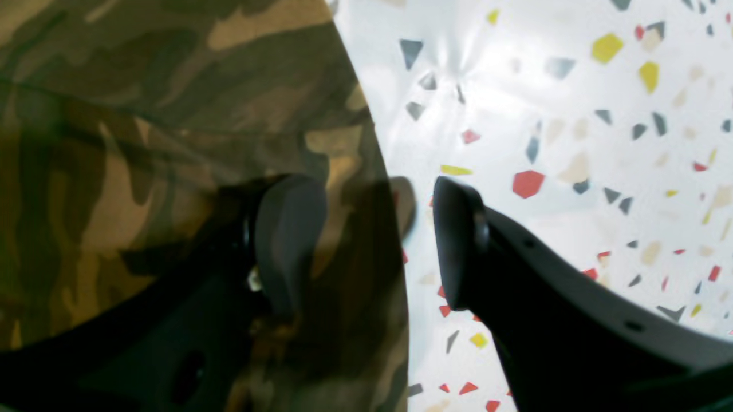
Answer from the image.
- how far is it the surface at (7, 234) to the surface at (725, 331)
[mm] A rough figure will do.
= 340
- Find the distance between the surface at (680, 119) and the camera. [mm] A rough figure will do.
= 142
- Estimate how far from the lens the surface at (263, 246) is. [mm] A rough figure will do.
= 78
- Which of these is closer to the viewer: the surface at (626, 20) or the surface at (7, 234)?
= surface at (7, 234)
